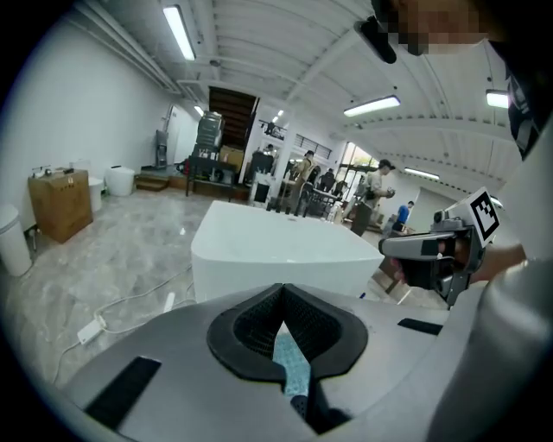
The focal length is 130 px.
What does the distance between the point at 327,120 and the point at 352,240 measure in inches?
135.34

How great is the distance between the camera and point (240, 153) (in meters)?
2.89

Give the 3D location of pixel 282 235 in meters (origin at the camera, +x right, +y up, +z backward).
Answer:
(0.013, -0.105, -0.845)

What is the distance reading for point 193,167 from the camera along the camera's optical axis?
2.55 metres

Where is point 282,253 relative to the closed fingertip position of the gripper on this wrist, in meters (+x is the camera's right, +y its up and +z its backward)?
(0.002, -0.119, -0.532)

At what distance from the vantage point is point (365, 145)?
3419mm

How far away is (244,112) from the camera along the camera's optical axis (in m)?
3.01

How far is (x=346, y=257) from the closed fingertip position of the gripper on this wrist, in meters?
0.83

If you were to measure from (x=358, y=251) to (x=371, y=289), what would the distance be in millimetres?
959

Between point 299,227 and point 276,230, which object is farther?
point 299,227

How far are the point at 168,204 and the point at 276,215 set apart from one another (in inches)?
80.69

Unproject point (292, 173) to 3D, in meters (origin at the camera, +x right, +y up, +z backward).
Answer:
(0.335, 1.235, -3.419)

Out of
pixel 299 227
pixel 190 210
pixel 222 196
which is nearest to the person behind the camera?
pixel 299 227

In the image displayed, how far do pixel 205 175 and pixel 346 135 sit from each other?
158.30 inches

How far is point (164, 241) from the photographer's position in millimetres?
1103

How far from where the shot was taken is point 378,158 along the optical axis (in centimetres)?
372.4

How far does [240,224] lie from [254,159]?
2.83 meters

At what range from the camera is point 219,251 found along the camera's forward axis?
512 mm

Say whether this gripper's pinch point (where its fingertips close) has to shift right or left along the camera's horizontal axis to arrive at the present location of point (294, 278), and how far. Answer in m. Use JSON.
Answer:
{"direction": "right", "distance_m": 0.066}

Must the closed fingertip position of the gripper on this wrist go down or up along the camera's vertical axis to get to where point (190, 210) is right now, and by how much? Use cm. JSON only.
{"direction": "up", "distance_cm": 20.5}

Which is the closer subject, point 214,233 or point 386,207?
point 214,233

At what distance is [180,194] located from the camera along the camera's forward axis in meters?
2.40

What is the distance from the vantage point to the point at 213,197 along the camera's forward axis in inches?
112.71

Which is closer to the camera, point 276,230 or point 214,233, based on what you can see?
point 214,233

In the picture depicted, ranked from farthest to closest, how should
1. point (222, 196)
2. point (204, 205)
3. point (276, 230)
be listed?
point (222, 196), point (204, 205), point (276, 230)

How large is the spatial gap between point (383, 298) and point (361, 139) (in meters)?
4.24

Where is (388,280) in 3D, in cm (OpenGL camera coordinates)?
(171.5, -98.4, -159.5)
